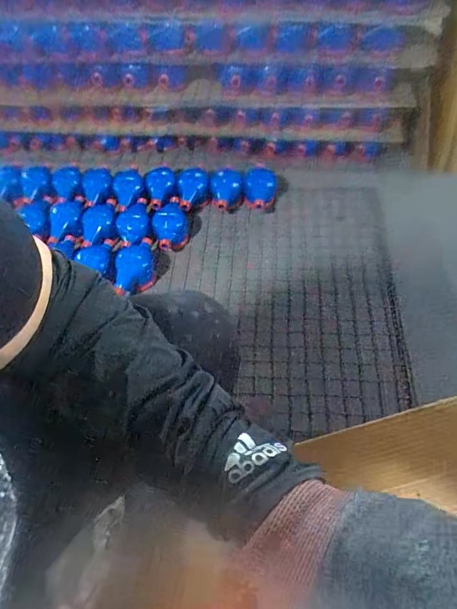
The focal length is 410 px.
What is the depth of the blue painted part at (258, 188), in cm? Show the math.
Opposite edges: (260, 166), (260, 209)
Actual size ≈ 11.6 cm
Apparent size = 209 - 166 = 43 px
Depth = focal length * actual size / apparent size = 410 * 11.6 / 43 = 110.6 cm
